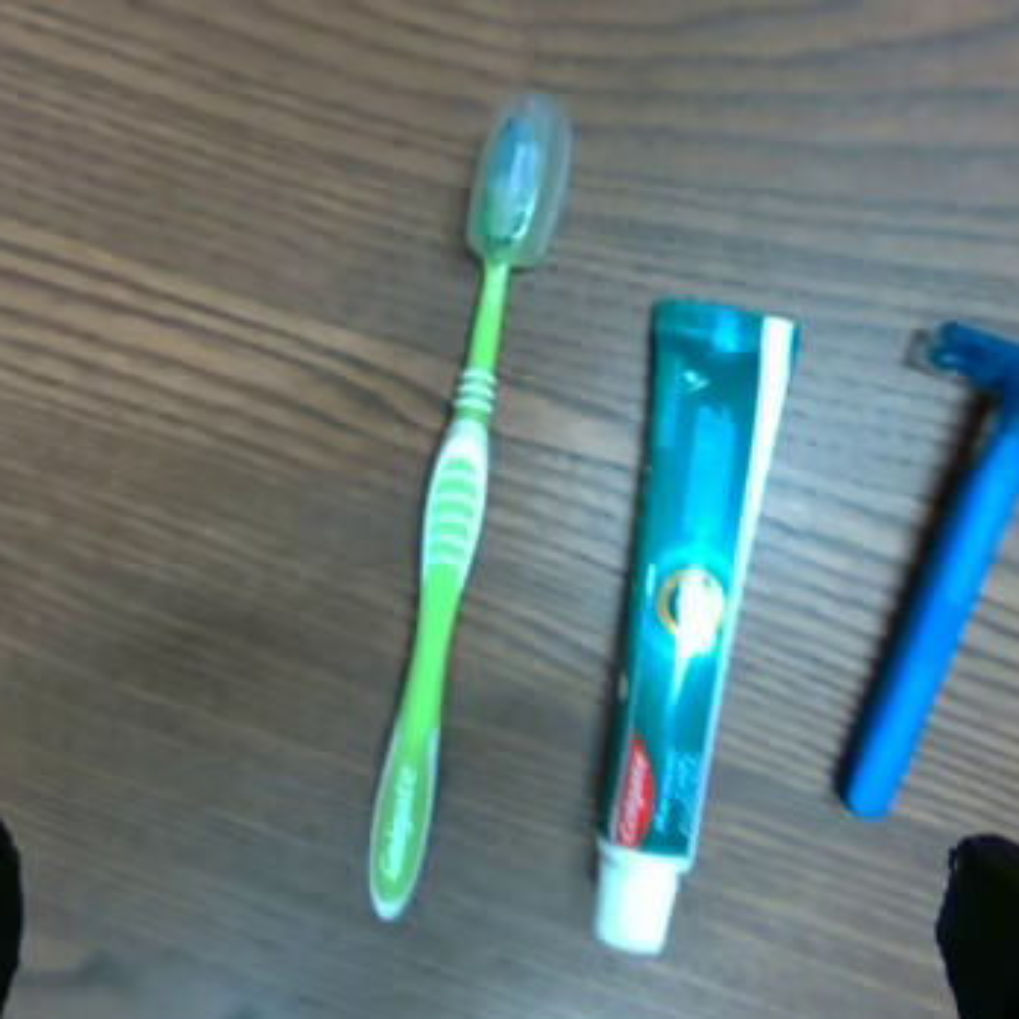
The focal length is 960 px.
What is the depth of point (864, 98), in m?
0.225
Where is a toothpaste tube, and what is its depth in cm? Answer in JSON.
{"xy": [726, 347], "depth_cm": 21.9}
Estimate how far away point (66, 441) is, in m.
0.229
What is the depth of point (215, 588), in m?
0.228
